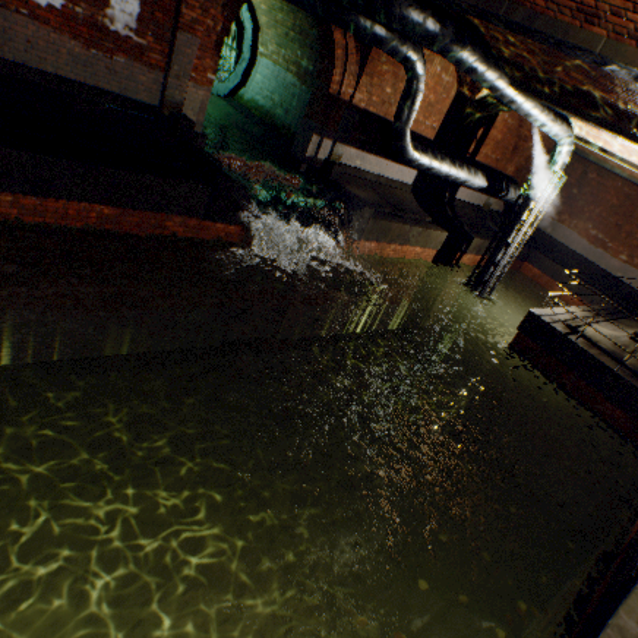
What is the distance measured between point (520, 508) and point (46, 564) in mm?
11139

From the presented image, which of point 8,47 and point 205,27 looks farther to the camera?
point 205,27

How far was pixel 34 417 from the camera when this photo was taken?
9759 millimetres

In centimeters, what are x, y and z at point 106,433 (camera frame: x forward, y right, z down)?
(1026, -436, 246)

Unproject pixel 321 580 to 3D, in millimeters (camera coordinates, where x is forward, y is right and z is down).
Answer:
(9148, 67, 5334)

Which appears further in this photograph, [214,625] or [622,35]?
[214,625]

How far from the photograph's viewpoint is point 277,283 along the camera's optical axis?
13.3 metres

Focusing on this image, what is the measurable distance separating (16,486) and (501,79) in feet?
40.2

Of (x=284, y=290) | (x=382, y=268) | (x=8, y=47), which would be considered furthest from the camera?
(x=382, y=268)

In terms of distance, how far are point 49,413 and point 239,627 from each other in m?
5.58

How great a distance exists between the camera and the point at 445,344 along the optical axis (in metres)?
16.9

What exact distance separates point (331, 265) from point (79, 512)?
338 inches

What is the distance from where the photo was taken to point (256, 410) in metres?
12.6

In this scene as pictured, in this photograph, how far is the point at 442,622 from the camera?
871cm

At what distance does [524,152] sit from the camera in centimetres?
1995

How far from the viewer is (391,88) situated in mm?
14395

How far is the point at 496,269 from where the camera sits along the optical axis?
15.4 meters

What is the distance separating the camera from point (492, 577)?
1009 centimetres

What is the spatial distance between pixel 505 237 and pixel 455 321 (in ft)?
11.1

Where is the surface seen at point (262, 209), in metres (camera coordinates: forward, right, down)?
(11.21, -1.20, -2.42)

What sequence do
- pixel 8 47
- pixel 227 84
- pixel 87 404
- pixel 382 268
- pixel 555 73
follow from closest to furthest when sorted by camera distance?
pixel 555 73 < pixel 8 47 < pixel 87 404 < pixel 382 268 < pixel 227 84

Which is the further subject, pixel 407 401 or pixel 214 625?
pixel 407 401

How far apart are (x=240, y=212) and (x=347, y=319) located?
6300 mm
